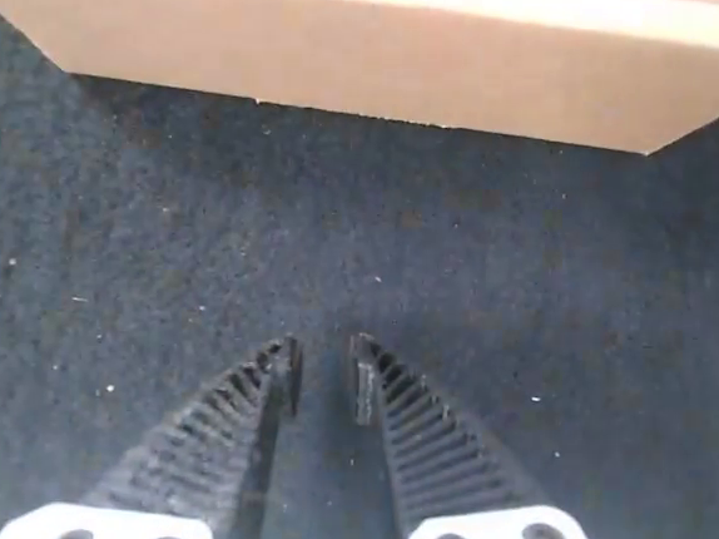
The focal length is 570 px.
* **est. distance pixel (357,435) to pixel (439,16) (centimeters):** 10.4
* **pixel (601,192) depth (from camera) (centimeters):** 15.2
* **closest to lens, pixel (439,16) or pixel (357,435):** pixel (439,16)
* **depth to pixel (619,136) (centimeters):** 14.5
* **depth of pixel (56,108) (centimeters):** 15.2
* **real distance pixel (219,198) to pixel (601,192) (centimeters):** 10.2
* **point-to-point distance pixel (112,112)–pixel (56,108) (centimeters):** 1.5
